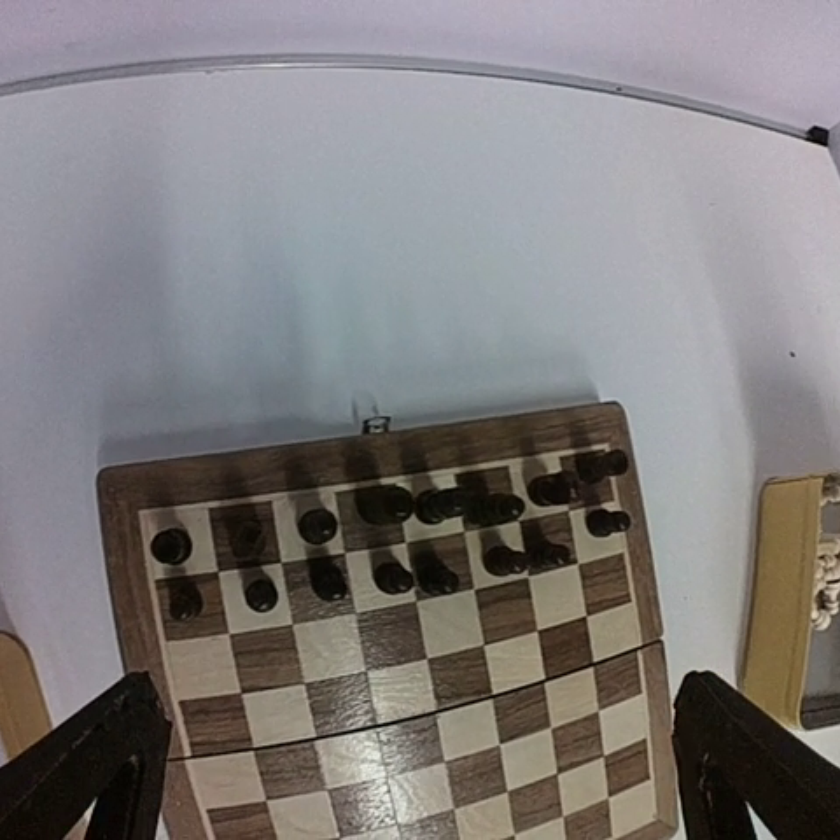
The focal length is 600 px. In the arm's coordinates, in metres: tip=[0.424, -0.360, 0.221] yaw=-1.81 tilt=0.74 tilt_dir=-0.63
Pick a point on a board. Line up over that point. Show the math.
Board: at (279, 692)
Going straight down, the gripper lands at: (295, 608)
Offset right in the picture ≈ -0.008 m
Offset up in the picture ≈ -0.042 m
Picture right, in the arm's axes = (cos(yaw), sin(yaw)) = (cos(-1.81), sin(-1.81)) = (-0.237, -0.972)
Picture up, in the arm's axes = (-sin(yaw), cos(yaw)) = (0.972, -0.237)
Move = offset right * picture right + offset up * picture up = -0.008 * (-0.237, -0.972) + (-0.042) * (0.972, -0.237) = (-0.039, 0.018) m
New position = tip + move = (0.424, -0.360) + (-0.039, 0.018) = (0.385, -0.342) m
Distance to move = sqrt((-0.039)^2 + 0.018^2) = 0.043 m
Lined up already (within 0.02 m)? 0.043 >= 0.02, so no
